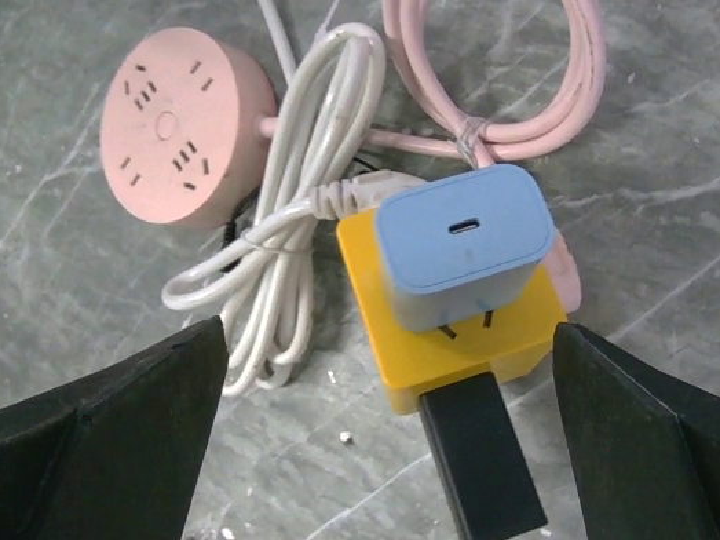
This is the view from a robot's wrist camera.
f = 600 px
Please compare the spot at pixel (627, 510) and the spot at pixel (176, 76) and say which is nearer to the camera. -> The spot at pixel (627, 510)
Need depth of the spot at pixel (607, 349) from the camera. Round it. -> 12 cm
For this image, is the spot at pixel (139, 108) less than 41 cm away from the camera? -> Yes
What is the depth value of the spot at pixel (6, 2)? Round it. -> 44 cm
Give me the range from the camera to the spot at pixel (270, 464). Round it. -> 31 cm
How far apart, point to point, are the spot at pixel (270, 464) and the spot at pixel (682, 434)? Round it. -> 26 cm
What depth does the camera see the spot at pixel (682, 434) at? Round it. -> 8 cm
